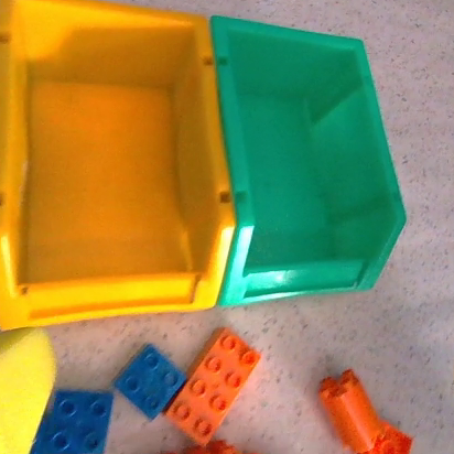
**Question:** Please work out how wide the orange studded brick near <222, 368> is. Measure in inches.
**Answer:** ~1.3 in

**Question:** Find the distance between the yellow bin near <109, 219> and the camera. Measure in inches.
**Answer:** ~11.3 in

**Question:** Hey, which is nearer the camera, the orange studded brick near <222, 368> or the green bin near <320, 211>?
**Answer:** the orange studded brick

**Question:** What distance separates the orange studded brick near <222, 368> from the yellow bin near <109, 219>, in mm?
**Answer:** ~121 mm

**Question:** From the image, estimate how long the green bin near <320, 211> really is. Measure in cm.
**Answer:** ~18.3 cm

